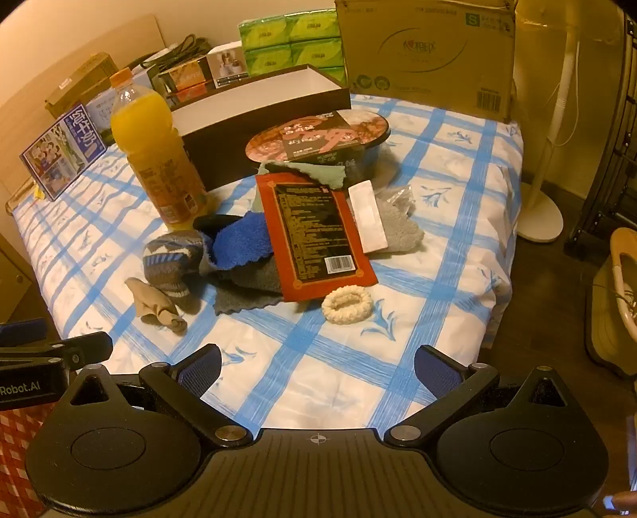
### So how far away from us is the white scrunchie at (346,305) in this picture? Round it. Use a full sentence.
The z-distance from the camera to the white scrunchie at (346,305) is 32 centimetres.

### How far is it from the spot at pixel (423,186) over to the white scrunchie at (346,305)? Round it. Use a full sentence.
Measured point to point, the spot at pixel (423,186) and the white scrunchie at (346,305) are 23 centimetres apart.

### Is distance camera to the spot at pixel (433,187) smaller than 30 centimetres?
No

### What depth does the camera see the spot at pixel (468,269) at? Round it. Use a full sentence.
From where the picture was taken, the spot at pixel (468,269) is about 32 centimetres away.

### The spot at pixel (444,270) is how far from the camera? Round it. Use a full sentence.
The z-distance from the camera to the spot at pixel (444,270) is 33 centimetres.

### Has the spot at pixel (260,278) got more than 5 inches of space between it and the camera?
Yes

